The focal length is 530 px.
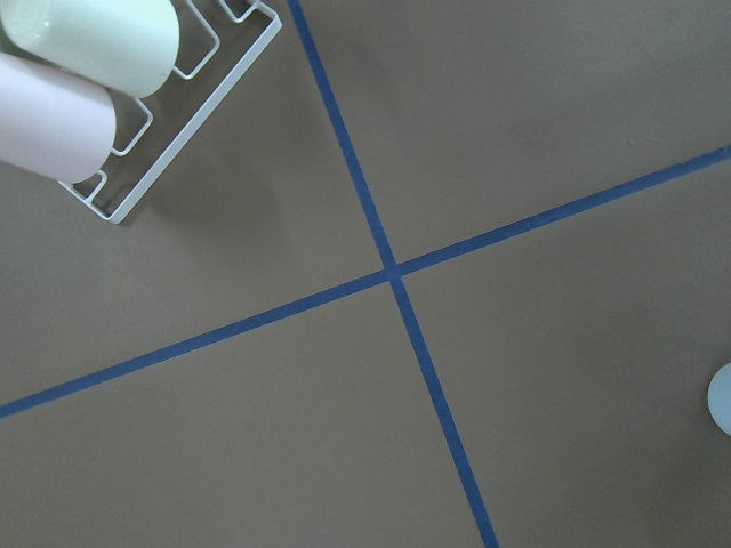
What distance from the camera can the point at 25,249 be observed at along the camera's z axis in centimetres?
45.7

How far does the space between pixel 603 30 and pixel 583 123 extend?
81 mm

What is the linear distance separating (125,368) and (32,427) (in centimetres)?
9.2

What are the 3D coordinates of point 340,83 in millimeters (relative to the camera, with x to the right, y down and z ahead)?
(-21, -162, 445)

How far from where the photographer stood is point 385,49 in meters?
0.445

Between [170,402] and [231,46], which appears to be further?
[231,46]

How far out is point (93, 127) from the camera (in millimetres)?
353

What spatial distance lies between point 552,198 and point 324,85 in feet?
0.681

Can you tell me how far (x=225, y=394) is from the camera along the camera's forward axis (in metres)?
0.418

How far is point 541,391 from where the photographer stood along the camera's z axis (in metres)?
0.390

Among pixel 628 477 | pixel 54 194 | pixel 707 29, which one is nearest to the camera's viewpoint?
pixel 628 477

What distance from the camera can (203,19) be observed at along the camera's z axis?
0.424 meters

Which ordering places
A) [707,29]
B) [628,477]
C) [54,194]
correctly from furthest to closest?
[54,194] → [707,29] → [628,477]

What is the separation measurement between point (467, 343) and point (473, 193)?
11.7 cm

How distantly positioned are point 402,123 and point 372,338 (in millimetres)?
176

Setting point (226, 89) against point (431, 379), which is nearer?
point (431, 379)

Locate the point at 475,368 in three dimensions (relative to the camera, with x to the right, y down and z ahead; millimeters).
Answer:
(82, 68, 398)

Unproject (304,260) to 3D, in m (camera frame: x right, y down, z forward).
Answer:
(-0.049, -0.013, 0.426)

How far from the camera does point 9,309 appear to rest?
45.0 centimetres

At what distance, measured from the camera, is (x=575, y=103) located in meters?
0.418

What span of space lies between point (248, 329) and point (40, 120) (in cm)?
20.0

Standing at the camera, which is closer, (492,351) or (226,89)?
(492,351)

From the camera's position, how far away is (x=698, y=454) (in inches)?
14.62
